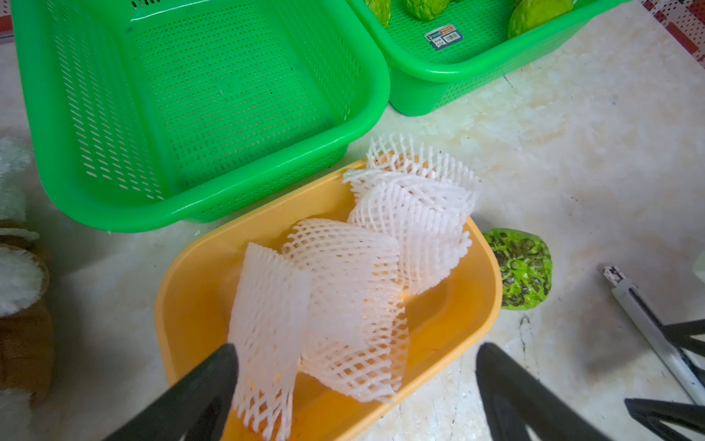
> Along the gripper's pointing direction, would the yellow tray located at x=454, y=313 lie beyond a 2 inches advance?
yep
> Which direction along each gripper axis, and how far, to get the fingertips on the green basket located at x=192, y=103, in inches?
left 7.9, then up 2.7, then forward 10.6
> Identify whether the yellow tray is left or right of the gripper in the image.
right
